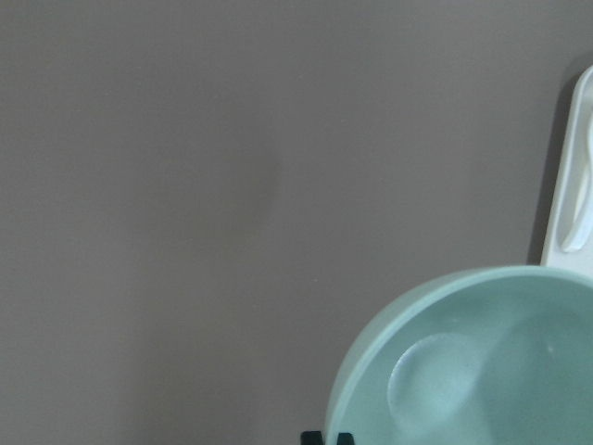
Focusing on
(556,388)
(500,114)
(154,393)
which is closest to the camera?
(556,388)

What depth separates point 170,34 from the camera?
0.301 metres

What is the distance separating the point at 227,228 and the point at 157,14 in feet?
0.516

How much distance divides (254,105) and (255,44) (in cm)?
4.3

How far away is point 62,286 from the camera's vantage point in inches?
12.12

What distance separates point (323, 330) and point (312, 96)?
7.33 inches

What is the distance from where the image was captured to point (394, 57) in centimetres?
33.6

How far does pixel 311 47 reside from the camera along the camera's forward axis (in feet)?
1.057

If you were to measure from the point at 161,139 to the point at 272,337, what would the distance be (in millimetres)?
174

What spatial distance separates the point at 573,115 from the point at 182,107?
32.1 centimetres

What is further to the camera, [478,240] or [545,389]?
[478,240]

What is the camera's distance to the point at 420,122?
0.348 meters

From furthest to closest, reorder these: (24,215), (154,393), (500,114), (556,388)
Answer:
(500,114) > (154,393) > (24,215) > (556,388)

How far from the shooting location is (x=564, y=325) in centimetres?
19.3

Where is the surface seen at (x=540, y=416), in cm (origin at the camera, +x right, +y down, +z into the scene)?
(11.3, 8.9, 19.9)

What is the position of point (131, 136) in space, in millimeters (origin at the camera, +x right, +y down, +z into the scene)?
(-117, -62, 304)

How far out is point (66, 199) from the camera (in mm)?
301

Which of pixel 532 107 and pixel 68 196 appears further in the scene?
pixel 532 107

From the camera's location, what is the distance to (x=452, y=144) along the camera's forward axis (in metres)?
0.357

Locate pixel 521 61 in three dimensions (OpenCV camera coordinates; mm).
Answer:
(188, -137, 360)

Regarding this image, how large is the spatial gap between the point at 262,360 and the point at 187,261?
0.329 feet

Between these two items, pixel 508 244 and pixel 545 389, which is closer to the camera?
pixel 545 389

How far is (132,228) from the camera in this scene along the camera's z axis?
313mm
